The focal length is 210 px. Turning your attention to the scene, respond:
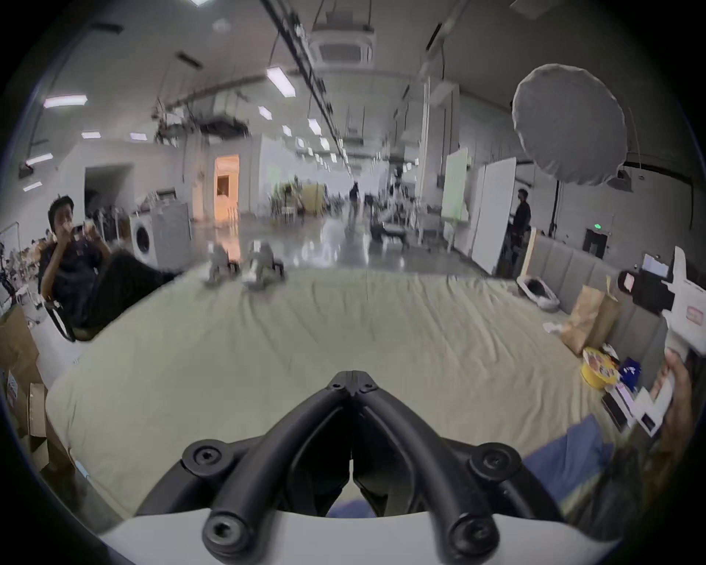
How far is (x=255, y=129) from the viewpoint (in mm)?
5493

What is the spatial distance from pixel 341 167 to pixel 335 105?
2.310 meters

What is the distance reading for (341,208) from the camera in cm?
684.1

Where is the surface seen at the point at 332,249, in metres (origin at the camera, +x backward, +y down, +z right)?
(-3.476, -0.569, -0.343)

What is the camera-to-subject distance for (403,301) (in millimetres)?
753

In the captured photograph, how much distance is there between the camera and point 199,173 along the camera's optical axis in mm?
5132

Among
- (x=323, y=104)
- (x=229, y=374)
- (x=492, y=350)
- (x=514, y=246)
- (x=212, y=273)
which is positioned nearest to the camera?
(x=229, y=374)

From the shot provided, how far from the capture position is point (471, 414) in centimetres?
31.8

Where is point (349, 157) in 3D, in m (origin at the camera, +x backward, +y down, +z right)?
(-6.299, -4.282, -0.104)

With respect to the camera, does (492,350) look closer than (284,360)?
No

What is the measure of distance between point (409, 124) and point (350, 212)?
3756 mm

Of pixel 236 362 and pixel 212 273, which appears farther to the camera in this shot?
pixel 212 273

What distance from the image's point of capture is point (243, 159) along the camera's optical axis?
552.9 centimetres

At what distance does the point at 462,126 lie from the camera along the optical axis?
15.904 feet

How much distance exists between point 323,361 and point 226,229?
5.688 m

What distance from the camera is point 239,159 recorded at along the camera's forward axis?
5524mm

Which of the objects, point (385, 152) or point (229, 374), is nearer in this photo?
point (229, 374)

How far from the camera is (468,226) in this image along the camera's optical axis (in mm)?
3520

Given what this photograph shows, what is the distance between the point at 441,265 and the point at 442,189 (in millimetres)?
3417

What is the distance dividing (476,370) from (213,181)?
8.205 meters

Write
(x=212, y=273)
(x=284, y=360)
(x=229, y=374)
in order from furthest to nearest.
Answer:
(x=212, y=273) > (x=284, y=360) > (x=229, y=374)

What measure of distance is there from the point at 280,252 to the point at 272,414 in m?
3.167

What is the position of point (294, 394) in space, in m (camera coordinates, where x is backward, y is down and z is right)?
(-0.349, 0.208, -0.109)
